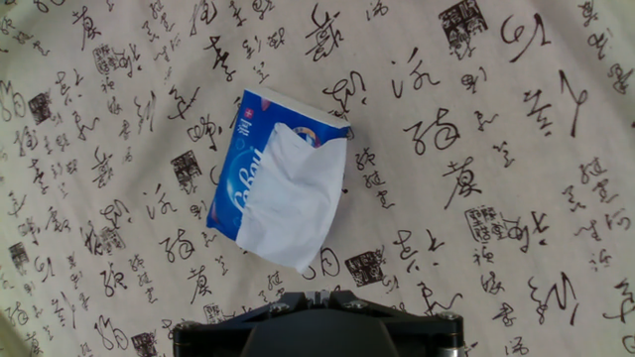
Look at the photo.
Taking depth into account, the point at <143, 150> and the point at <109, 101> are 2.9 inches apart.
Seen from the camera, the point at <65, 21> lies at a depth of 19.4 inches.
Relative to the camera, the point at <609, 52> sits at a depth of 12.8 inches.
